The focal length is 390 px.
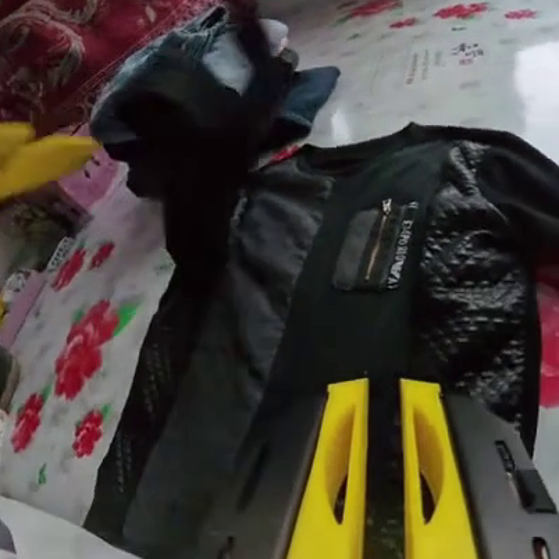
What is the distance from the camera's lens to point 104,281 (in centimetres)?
98.7

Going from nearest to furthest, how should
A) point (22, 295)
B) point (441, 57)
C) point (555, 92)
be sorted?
point (555, 92)
point (441, 57)
point (22, 295)

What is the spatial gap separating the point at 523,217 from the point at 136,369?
0.61 m

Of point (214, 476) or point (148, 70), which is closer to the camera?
point (214, 476)

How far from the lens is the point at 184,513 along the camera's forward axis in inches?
16.37

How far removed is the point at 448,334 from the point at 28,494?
0.88 meters

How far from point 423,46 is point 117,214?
39.95 inches

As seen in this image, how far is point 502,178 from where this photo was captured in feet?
1.55

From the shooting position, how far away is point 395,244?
20.17 inches

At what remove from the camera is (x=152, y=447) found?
51.9 cm

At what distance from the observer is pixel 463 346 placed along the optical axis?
0.36m

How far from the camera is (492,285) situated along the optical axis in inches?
15.32

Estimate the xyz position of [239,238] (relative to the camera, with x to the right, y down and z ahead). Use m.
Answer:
(-0.070, -0.073, 0.703)

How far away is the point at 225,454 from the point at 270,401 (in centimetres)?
8.7

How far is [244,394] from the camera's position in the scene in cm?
49.7

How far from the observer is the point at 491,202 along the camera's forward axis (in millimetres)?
450

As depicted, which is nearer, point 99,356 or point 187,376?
point 187,376

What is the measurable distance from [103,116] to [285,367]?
0.77 metres

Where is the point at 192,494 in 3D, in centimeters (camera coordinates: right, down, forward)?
(-11.8, 25.6, 43.1)

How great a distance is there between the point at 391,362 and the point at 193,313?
1.172ft

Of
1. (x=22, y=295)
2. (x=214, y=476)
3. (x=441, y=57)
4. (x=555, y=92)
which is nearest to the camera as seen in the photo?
(x=214, y=476)

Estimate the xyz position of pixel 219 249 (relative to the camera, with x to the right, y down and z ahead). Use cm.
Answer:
(-10.5, -5.4, 69.1)

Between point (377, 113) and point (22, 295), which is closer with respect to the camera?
point (377, 113)
